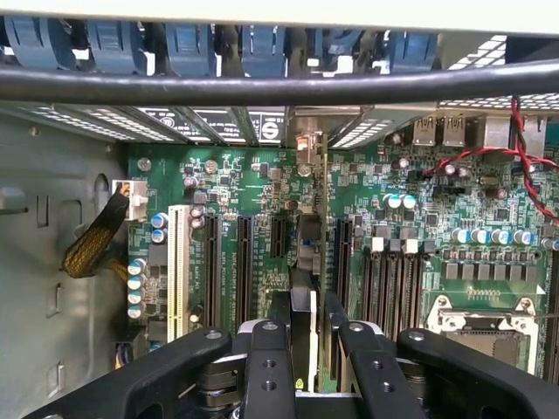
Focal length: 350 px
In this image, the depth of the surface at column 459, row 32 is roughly 6.5 cm.
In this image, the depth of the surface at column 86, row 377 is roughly 18.8 cm.
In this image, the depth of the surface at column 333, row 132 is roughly 15.3 cm.
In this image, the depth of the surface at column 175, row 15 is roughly 6.2 cm.
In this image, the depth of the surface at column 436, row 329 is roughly 22.1 cm.
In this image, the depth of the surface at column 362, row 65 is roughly 10.3 cm.
